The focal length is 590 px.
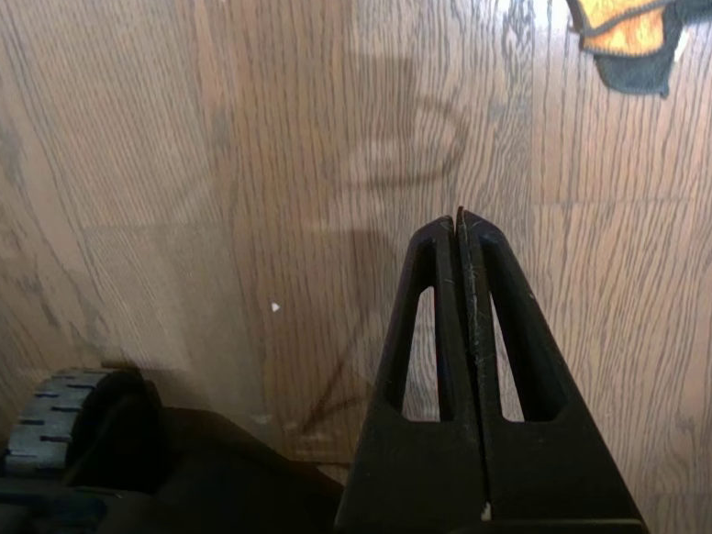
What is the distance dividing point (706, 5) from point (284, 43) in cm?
29.6

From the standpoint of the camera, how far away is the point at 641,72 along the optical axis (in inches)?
15.60

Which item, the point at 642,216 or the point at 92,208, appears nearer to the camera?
the point at 642,216

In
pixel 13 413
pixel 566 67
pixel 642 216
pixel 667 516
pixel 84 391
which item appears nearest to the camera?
pixel 566 67

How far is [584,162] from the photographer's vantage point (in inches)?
17.27

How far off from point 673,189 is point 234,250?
362 mm

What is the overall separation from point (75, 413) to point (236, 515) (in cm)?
15.3

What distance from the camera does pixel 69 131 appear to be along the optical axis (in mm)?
488

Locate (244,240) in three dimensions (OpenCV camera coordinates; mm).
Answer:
(-95, -24, 509)

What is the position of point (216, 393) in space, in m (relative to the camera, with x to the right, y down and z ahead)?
(-0.136, 0.120, 0.587)

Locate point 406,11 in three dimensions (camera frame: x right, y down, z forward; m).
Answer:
(0.035, -0.182, 0.410)

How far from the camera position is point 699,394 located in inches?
20.21

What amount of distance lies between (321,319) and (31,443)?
0.245m

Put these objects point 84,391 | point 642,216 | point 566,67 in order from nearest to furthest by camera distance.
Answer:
point 566,67 < point 642,216 < point 84,391

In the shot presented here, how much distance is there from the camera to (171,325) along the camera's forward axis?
55.9 centimetres

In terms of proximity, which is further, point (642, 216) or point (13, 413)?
point (13, 413)

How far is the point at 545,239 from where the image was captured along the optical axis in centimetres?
47.0

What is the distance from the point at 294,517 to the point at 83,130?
1.226 ft

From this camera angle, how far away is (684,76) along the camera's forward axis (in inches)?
15.77

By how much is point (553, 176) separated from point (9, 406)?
1.909 ft

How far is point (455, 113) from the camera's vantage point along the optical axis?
0.437 m

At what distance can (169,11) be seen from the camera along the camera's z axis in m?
0.434

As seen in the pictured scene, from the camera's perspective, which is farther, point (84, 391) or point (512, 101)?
point (84, 391)
